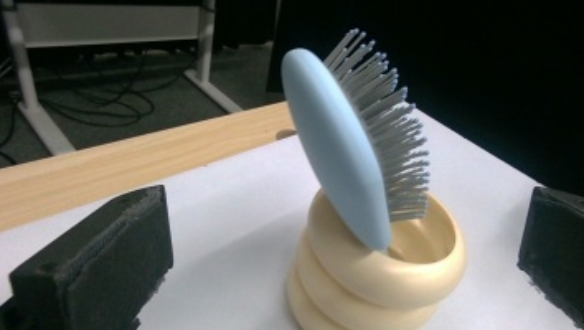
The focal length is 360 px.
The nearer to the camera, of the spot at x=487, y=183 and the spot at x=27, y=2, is the spot at x=487, y=183.
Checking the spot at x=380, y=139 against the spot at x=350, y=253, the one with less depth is the spot at x=380, y=139.
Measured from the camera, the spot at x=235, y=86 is 192.0 cm away.
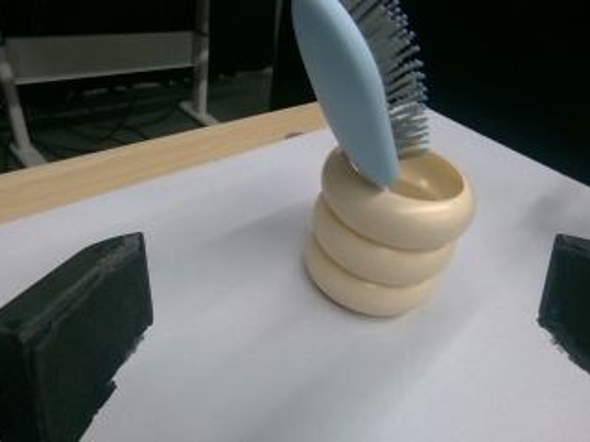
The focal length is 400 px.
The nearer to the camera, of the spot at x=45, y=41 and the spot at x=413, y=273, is the spot at x=413, y=273.
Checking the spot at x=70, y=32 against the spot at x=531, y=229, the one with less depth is the spot at x=531, y=229.
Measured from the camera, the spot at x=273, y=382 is 23.3 cm away.
